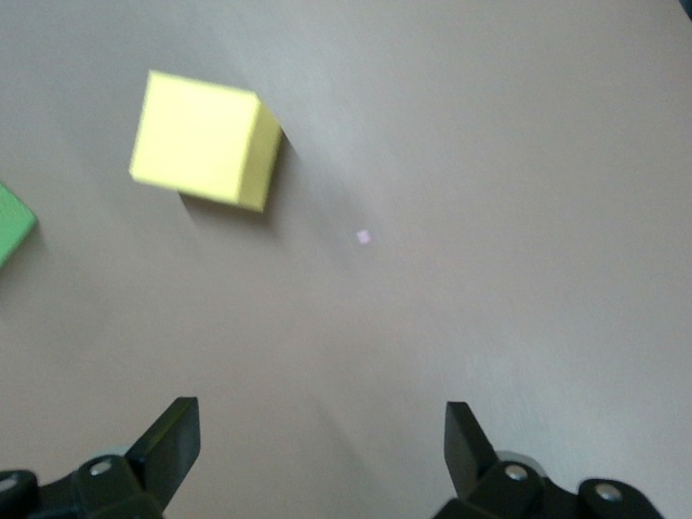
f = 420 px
gripper advance to level with the green cube located at (12, 223) ... 5 in
L/R of the green cube located at (12, 223) w.r.t. gripper ... Left
